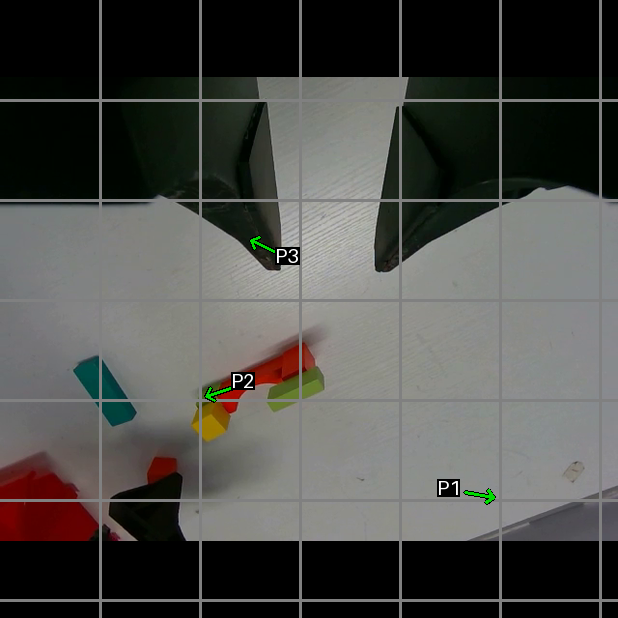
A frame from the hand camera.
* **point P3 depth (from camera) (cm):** 10.7
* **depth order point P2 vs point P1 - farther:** point P1
